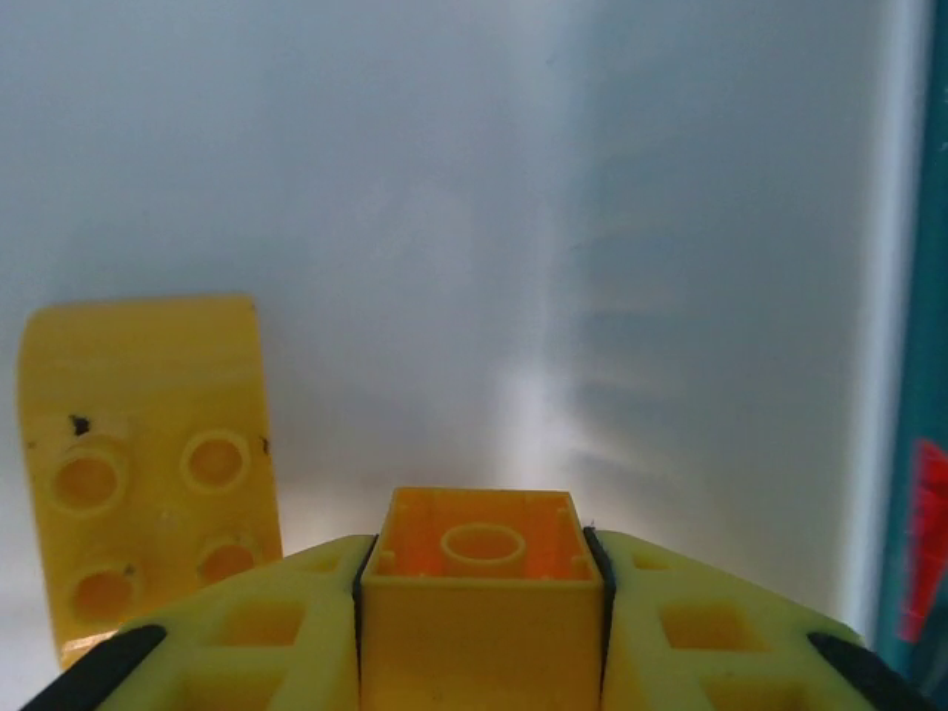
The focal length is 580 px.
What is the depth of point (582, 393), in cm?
12.5
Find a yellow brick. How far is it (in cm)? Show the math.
Position in the image: (482, 585)
Edge pixels: (362, 599), (603, 599)
Size in the image = 603 − 362 = 241 px
Actual size ≈ 2.9 cm
Depth = focal length × actual size ÷ size in the image = 580 × 2.9 ÷ 241 = 7.0 cm
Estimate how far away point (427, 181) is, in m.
0.114
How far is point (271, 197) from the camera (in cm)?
10.3
